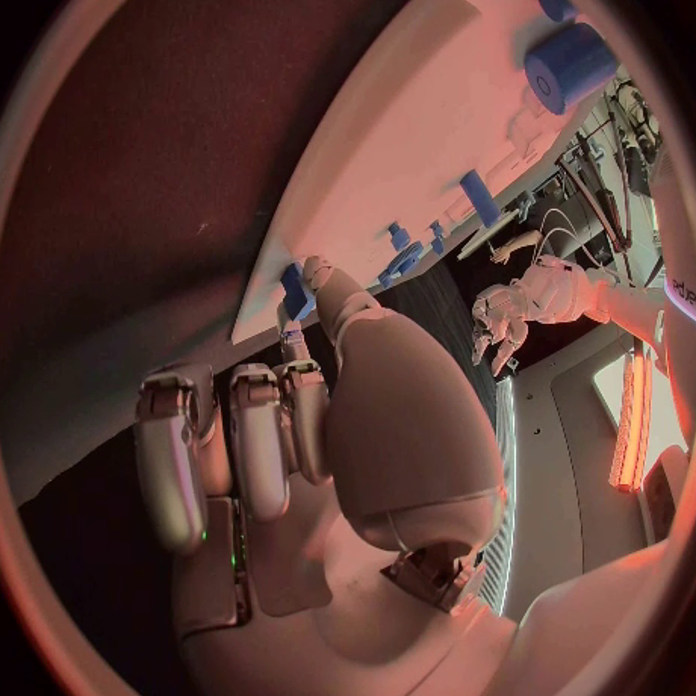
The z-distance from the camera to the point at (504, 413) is 201 cm.
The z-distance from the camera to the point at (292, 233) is 9 cm.
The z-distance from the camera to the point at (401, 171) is 8 cm.
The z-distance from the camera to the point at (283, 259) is 11 cm.
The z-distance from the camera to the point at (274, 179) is 7 cm.
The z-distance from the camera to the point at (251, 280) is 12 cm.
